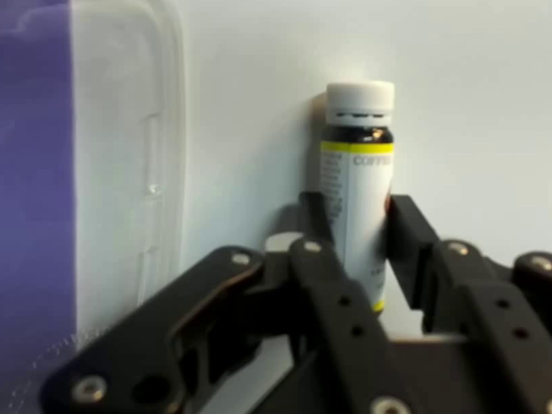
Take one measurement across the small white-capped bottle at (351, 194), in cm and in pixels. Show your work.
Physical size ≈ 2.3 cm
Edges: (319, 192), (389, 197)
Size in pixels = √((389 − 319)² + (197 − 192)²) = 70 px
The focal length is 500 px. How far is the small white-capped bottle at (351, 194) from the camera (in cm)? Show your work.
Distance from the camera = focal length × physical size ÷ size in pixels = 500 × 2.3 ÷ 70 = 16.4 cm
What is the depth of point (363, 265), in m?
0.162
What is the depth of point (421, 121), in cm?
18.8
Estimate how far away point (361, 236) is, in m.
0.160
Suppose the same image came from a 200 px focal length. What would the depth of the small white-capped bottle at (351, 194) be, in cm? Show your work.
Distance from the camera = focal length × physical size ÷ size in pixels = 200 × 2.3 ÷ 70 = 6.6 cm
